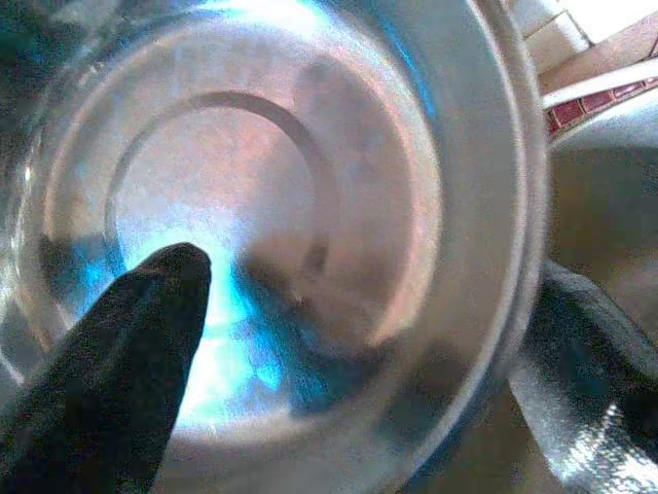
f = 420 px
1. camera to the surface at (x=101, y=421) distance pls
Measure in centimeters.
Approximately 5.8 cm.
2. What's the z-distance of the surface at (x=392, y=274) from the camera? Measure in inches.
Approximately 4.1 in.
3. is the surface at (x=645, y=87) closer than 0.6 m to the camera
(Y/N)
Y.
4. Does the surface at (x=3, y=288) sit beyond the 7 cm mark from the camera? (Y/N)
Y.
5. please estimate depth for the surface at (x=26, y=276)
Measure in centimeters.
Approximately 12.9 cm.
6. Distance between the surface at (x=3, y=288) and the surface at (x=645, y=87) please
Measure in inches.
Approximately 13.6 in.
